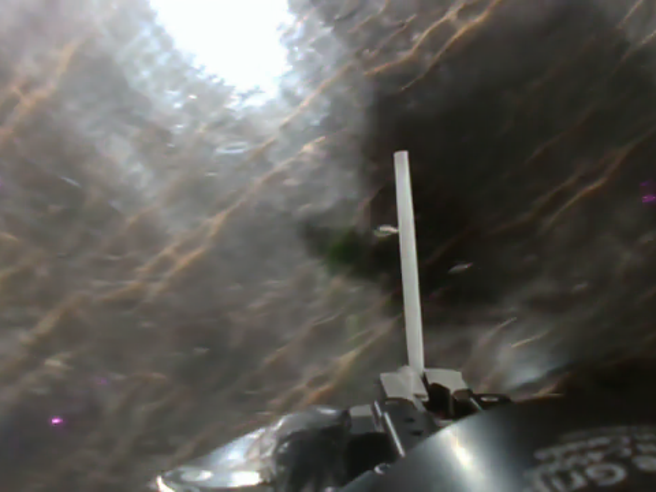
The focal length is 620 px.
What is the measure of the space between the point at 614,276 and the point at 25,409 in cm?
47.0

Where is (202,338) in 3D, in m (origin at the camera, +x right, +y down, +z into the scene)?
(-0.097, 0.071, 0.475)

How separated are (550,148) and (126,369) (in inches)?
14.12

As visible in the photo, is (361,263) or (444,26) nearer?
(444,26)

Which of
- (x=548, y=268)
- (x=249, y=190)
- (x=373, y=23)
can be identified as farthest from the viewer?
(x=548, y=268)

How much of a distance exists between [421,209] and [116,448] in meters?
0.310

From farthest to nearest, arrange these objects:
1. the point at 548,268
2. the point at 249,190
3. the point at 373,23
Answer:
the point at 548,268 → the point at 249,190 → the point at 373,23

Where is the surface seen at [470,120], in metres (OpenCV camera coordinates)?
(0.100, -0.088, 0.439)

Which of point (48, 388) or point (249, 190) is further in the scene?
point (48, 388)

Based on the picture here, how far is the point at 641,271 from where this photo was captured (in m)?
0.479

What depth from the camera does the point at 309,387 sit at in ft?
1.615

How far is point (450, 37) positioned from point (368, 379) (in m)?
0.262

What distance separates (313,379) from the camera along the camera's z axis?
1.609ft

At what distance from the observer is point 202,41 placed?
0.413 metres

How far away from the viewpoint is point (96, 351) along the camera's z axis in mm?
474

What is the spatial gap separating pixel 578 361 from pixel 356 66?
29.0cm

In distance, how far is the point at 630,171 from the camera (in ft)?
1.498

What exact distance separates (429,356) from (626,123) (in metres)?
0.222

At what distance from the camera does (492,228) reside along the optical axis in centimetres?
46.3

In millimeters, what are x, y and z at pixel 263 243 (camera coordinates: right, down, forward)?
(-48, -2, 456)

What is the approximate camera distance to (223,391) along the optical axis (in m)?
0.489

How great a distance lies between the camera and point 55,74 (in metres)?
0.413

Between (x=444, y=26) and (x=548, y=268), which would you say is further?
(x=548, y=268)
